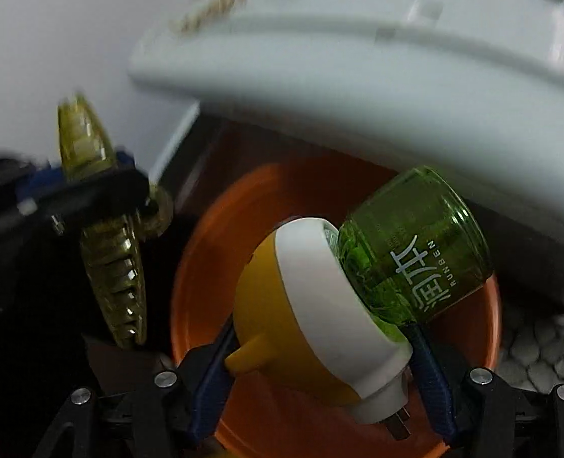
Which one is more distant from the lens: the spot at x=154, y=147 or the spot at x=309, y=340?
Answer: The spot at x=154, y=147.
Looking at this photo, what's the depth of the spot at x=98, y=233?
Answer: About 11.6 centimeters.
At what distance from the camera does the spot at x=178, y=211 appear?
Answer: Maybe 70.1 centimeters.
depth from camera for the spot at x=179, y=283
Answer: Its depth is about 24.9 centimeters.
